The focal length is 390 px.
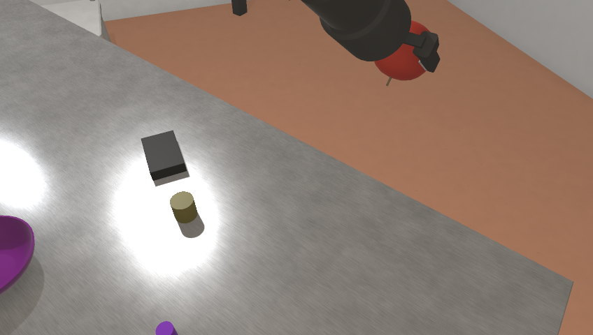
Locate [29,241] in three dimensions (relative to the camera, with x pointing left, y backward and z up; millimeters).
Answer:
(452, -664, -126)

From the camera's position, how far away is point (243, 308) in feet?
2.018

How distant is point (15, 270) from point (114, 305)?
0.190m

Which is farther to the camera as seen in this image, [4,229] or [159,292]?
[4,229]

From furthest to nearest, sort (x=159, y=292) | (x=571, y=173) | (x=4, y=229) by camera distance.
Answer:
(x=571, y=173) → (x=4, y=229) → (x=159, y=292)

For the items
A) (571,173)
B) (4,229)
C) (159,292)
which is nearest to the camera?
(159,292)

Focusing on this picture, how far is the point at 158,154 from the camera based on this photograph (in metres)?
0.817

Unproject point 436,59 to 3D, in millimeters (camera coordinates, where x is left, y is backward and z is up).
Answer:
(-138, -387, 107)

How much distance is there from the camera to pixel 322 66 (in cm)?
240.4

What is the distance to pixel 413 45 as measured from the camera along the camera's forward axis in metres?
0.345

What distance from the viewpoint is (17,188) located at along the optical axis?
782mm

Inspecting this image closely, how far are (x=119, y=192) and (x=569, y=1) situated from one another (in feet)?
8.341

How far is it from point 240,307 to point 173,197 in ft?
0.775

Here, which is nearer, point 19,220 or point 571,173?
point 19,220

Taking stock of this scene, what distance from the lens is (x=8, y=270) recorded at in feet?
2.142

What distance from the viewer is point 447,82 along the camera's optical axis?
2296mm

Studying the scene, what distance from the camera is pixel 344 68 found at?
2395 millimetres

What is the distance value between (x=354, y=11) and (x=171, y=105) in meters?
0.773

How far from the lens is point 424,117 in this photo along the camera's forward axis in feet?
6.791

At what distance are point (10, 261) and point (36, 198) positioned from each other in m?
0.142

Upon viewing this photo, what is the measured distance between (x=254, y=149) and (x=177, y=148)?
0.165 meters

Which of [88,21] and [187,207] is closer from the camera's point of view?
[187,207]

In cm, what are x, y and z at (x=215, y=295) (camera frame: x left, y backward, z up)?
(13.0, -63.0, -20.6)
